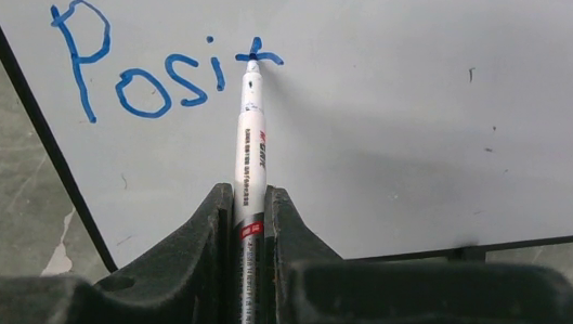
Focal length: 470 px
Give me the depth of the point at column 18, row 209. 0.312 meters.
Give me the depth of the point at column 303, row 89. 0.199 meters.
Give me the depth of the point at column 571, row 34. 0.191 meters.
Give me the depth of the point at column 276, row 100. 0.202 meters.
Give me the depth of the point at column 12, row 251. 0.306 meters.
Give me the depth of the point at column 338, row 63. 0.192 meters.
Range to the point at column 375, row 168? 0.232 meters.
